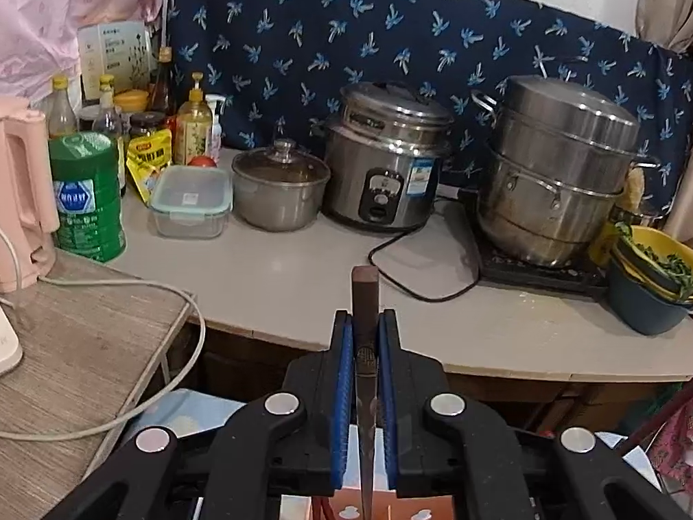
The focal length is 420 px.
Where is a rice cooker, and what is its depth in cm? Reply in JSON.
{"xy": [388, 149], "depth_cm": 75.1}
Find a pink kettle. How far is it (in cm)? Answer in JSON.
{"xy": [18, 198], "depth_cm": 39.9}
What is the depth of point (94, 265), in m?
0.525
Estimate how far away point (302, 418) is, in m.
0.076
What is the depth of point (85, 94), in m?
0.756
